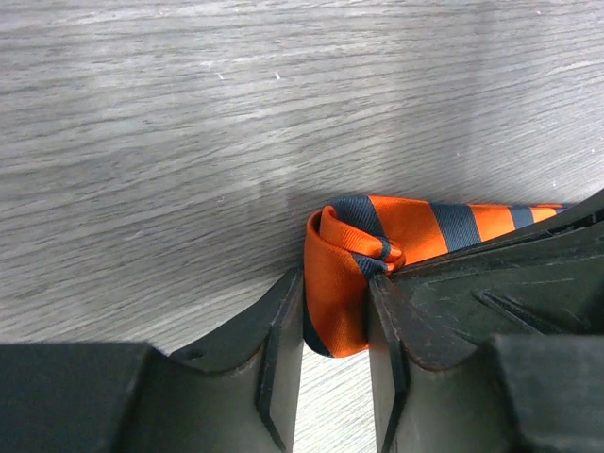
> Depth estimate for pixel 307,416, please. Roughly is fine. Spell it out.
Eighteen centimetres.
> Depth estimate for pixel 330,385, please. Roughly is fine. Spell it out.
Nineteen centimetres.
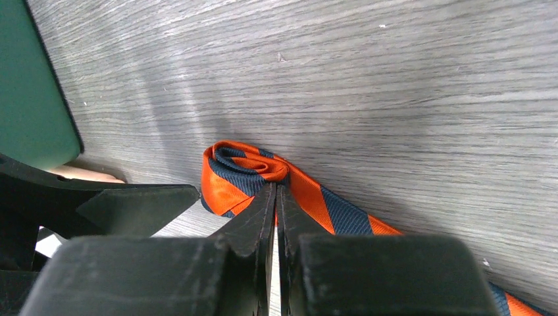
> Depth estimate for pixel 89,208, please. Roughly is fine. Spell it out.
Seventeen centimetres.
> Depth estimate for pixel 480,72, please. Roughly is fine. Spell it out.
Nine centimetres.
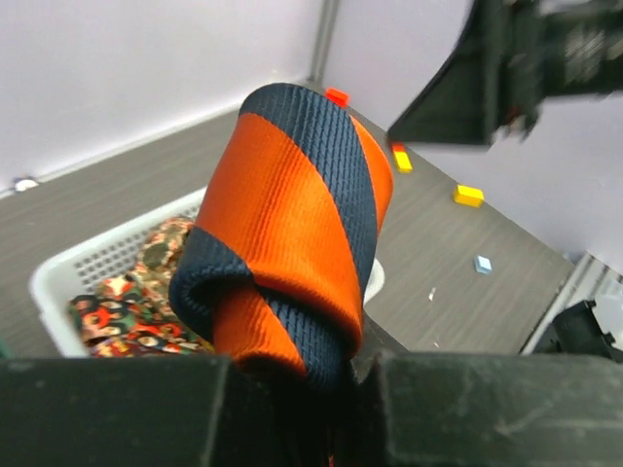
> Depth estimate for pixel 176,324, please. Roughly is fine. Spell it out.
Fifty centimetres.
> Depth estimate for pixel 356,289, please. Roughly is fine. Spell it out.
Seven centimetres.
